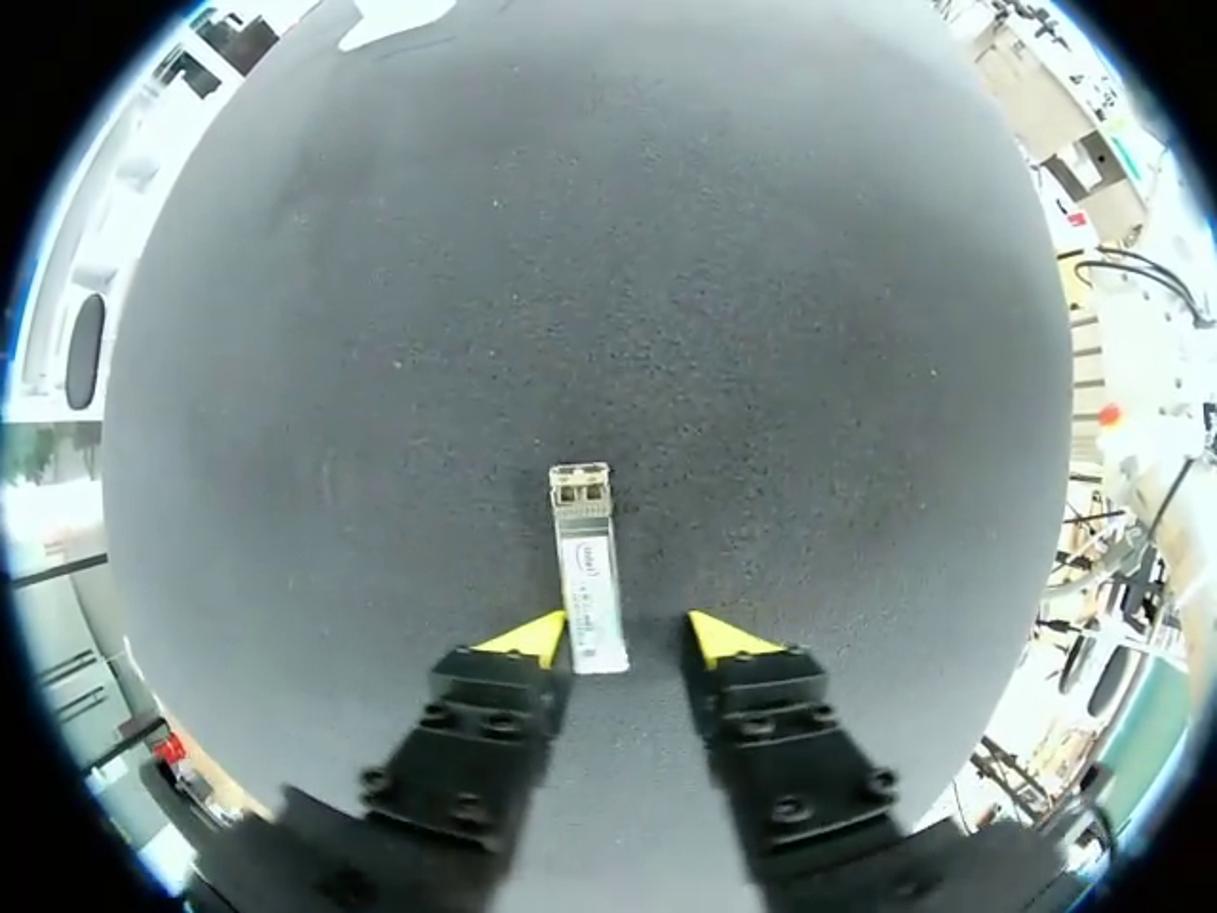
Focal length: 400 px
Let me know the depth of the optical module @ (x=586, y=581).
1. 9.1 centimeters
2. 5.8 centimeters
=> 1. 9.1 centimeters
